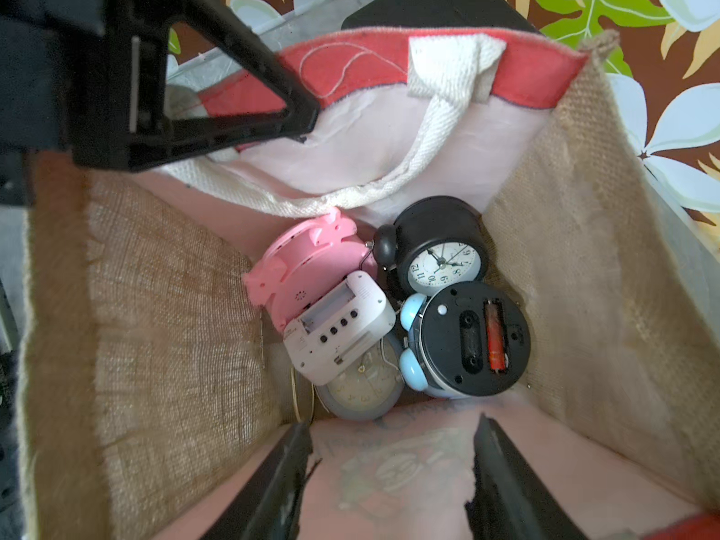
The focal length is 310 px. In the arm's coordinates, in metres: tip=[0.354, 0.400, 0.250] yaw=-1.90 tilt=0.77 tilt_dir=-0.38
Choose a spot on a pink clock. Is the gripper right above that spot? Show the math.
Pink clock: pixel (319, 251)
Spot straight below the gripper: (376, 393)
Gap right in the image ≈ -0.049 m
Gap up in the image ≈ 0.102 m
Image right, in the arm's axes = (cos(yaw), sin(yaw)) = (cos(-1.90), sin(-1.90)) = (-0.323, -0.946)
Image up, in the arm's axes = (-sin(yaw), cos(yaw)) = (0.946, -0.323)
Move = gap right * image right + gap up * image up = -0.049 * (-0.323, -0.946) + 0.102 * (0.946, -0.323) = (0.112, 0.013) m
Target = tip + move = (0.354, 0.400) + (0.112, 0.013) = (0.466, 0.413) m
Length of the move = sqrt(0.112^2 + 0.013^2) = 0.113 m
Lined up (within 0.02 m)? 0.113 >= 0.02, so no
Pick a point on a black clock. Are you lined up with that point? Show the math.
Black clock: pixel (431, 243)
Spot straight below the gripper: (376, 393)
Gap right in the image ≈ 0.042 m
Gap up in the image ≈ 0.112 m
Image right, in the arm's axes = (cos(yaw), sin(yaw)) = (cos(-1.90), sin(-1.90)) = (-0.323, -0.946)
Image up, in the arm's axes = (-sin(yaw), cos(yaw)) = (0.946, -0.323)
Move = gap right * image right + gap up * image up = 0.042 * (-0.323, -0.946) + 0.112 * (0.946, -0.323) = (0.092, -0.076) m
Target = tip + move = (0.354, 0.400) + (0.092, -0.076) = (0.446, 0.324) m
Length of the move = sqrt(0.092^2 + (-0.076)^2) = 0.119 m
Lined up (within 0.02 m)? 0.119 >= 0.02, so no
